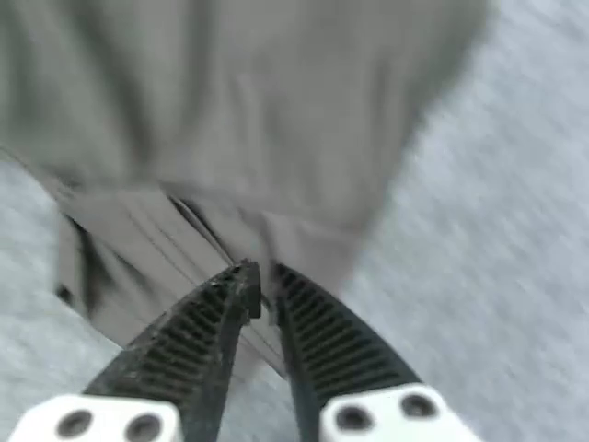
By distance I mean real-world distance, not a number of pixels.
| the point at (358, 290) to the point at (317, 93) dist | 0.099 meters |
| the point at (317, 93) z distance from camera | 0.189 meters |
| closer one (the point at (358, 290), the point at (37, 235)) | The point at (37, 235) |
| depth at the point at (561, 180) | 0.216 meters |
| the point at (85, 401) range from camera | 0.075 meters |
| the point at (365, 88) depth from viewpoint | 0.191 meters |
